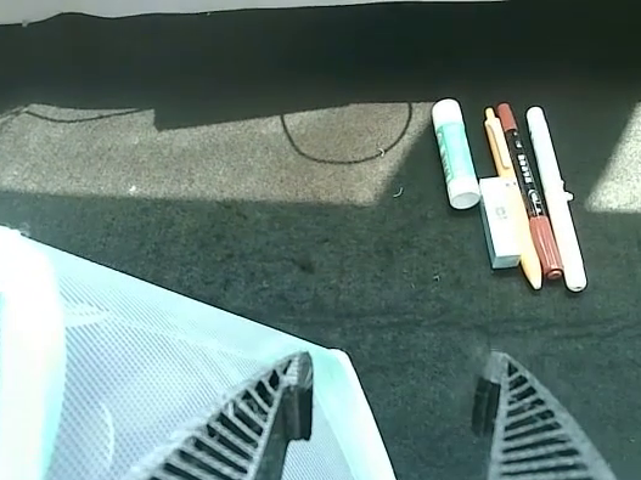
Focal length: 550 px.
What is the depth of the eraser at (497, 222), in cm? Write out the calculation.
True span ≈ 1.9 cm
Edges: (483, 224), (513, 221)
Apparent span = √((513 − 483)² + (224 − 221)²) = 30 px
Distance = focal length × true span / apparent span = 550 × 1.9 / 30 = 34.8 cm
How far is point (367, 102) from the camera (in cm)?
42.2
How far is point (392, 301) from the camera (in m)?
0.347
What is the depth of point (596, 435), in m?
0.296
